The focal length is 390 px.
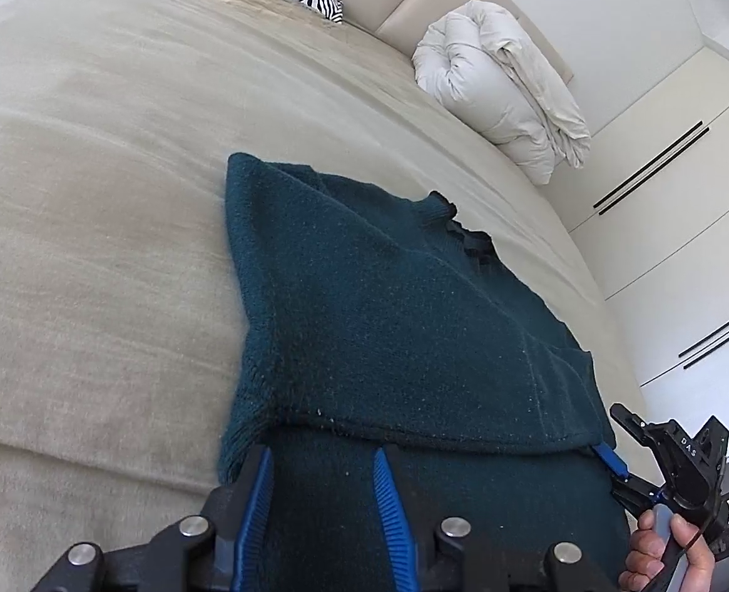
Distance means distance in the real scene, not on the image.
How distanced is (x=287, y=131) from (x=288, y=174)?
8.2 centimetres

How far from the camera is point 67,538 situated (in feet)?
0.204

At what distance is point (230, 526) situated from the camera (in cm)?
6.7

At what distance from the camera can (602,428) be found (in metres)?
0.323

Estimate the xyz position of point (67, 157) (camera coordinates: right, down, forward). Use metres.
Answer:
(-0.127, -0.068, 0.125)

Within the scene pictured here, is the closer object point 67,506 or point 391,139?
point 67,506

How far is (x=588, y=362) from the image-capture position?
415 mm

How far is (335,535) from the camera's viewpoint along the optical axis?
113 mm

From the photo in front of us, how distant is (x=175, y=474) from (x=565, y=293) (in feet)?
2.210

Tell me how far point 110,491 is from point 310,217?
157mm

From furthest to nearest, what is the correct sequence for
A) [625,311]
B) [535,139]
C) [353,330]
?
[625,311] > [535,139] > [353,330]

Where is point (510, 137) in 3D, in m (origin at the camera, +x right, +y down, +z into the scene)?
(0.488, -0.530, 1.133)

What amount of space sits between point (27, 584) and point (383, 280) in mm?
200

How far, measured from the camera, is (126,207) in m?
0.136

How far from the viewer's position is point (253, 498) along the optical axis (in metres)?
0.079

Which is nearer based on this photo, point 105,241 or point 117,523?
point 117,523

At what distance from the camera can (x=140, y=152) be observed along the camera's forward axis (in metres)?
0.158

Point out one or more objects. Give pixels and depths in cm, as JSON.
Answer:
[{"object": "dark teal knitted sweater", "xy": [382, 321], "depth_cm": 18.7}, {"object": "beige fabric cover", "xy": [26, 245], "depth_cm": 9.5}, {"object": "rolled white duvet", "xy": [500, 90], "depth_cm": 100.2}]
